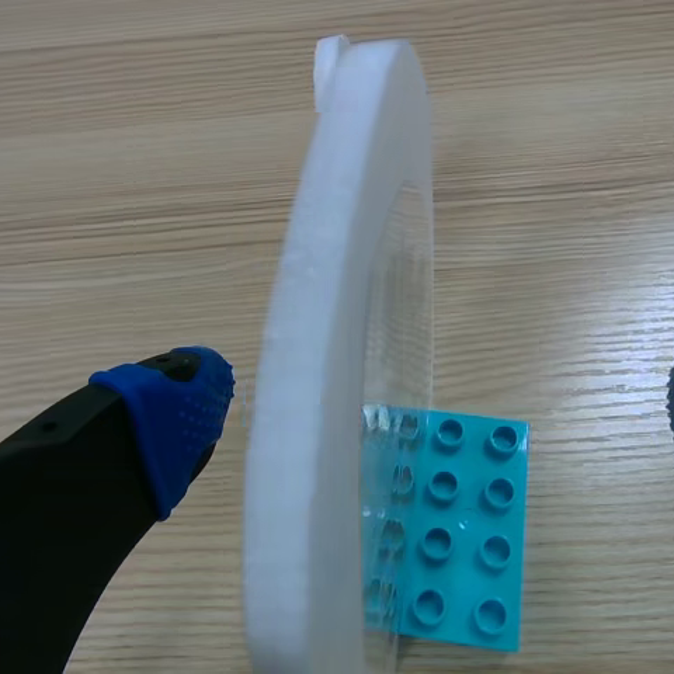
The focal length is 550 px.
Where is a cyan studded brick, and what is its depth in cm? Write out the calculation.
Pixel: (468, 528)
Endpoints: (437, 642), (446, 412)
Span in the image = √((446 − 437)² + (642 − 412)²) = 230 px
Actual span ≈ 6.3 cm
Distance = focal length × actual span ÷ span in the image = 550 × 6.3 ÷ 230 = 15.1 cm
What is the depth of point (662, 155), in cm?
24.6
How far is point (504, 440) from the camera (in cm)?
16.6
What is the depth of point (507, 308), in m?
0.22
